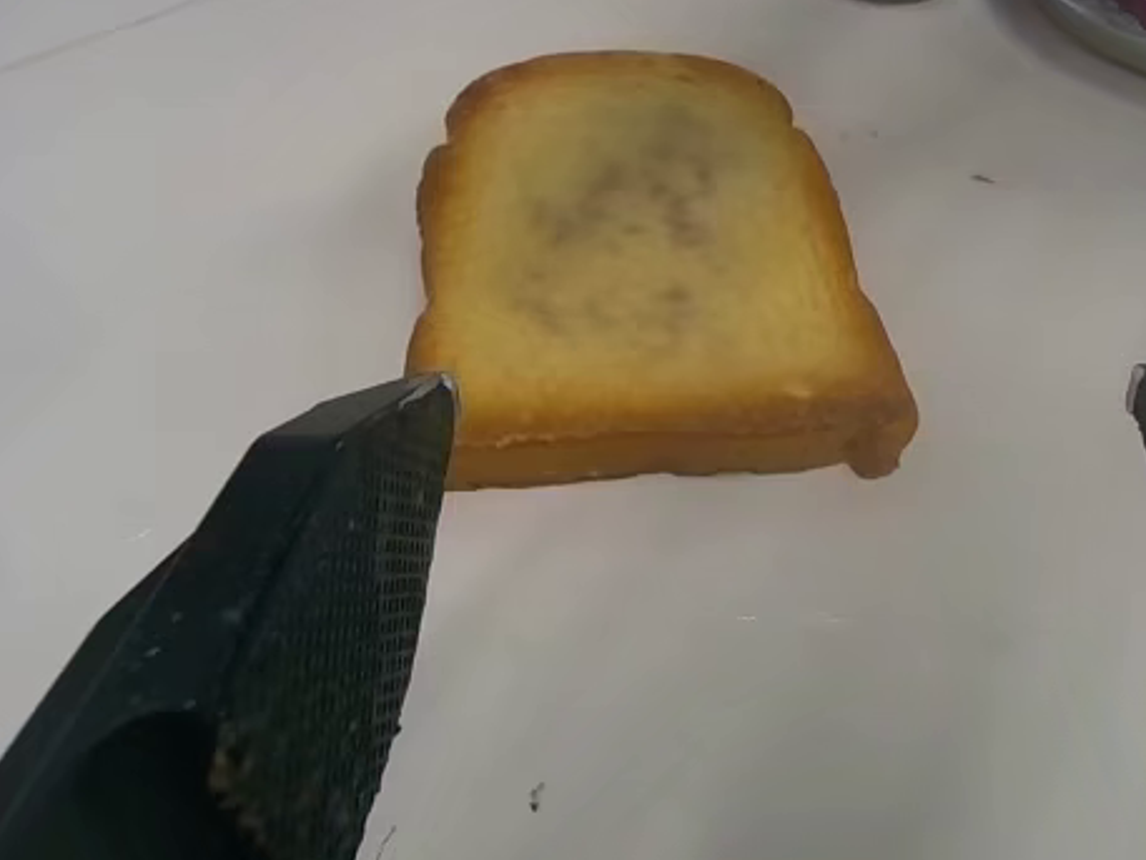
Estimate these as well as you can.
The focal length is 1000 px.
Width of the bread please. Report lengths in centimeters. Roughly is fine.
10
The bread — depth? Report lengths in centimeters. Roughly is fine.
22
